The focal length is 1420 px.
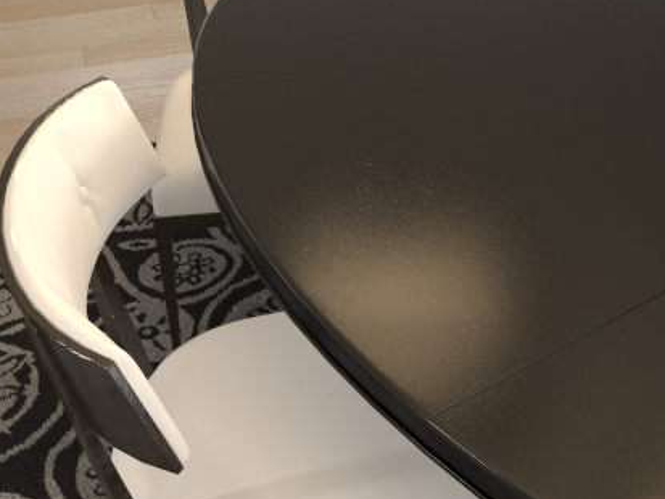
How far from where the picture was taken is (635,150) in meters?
1.85

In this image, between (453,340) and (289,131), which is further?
(289,131)

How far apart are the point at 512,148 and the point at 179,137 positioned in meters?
0.87

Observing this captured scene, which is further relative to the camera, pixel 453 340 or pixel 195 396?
pixel 195 396

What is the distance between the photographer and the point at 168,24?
12.8 feet

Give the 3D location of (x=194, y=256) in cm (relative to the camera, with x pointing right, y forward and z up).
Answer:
(-29, 300, -2)

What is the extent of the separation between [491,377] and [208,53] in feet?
2.66

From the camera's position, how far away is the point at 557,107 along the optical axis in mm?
1946

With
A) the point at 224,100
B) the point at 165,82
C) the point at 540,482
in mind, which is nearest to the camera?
the point at 540,482

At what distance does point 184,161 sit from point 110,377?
1052 mm

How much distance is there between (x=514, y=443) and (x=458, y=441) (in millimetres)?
57

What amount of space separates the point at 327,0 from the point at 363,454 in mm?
740

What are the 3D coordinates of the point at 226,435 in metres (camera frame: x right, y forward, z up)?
(-0.14, 1.93, -0.25)

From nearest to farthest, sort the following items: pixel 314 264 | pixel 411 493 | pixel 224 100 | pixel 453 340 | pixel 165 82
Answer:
pixel 453 340 → pixel 314 264 → pixel 411 493 → pixel 224 100 → pixel 165 82

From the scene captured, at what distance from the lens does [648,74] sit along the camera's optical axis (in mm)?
2010

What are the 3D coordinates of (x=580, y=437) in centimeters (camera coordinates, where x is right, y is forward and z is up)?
(25, 141, -19)

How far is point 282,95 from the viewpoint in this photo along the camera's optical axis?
6.55 feet

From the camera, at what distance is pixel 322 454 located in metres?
1.88

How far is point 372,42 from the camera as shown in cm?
211

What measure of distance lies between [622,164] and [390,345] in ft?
1.53

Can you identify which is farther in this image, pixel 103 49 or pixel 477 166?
pixel 103 49

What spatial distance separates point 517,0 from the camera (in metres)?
2.21

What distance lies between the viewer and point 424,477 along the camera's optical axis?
6.01 ft
